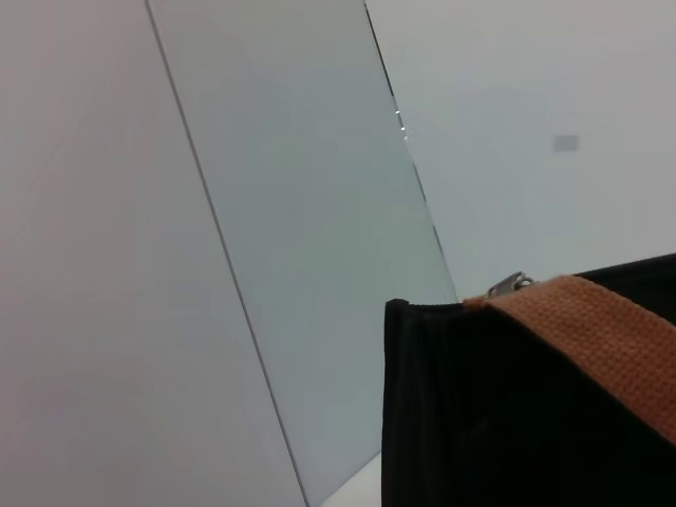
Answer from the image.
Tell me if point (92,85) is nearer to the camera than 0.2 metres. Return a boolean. false
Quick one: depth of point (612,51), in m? 0.783 metres
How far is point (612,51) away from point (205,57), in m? 0.489 metres
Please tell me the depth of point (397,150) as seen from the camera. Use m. 0.887 metres
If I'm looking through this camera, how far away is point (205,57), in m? 0.625 metres
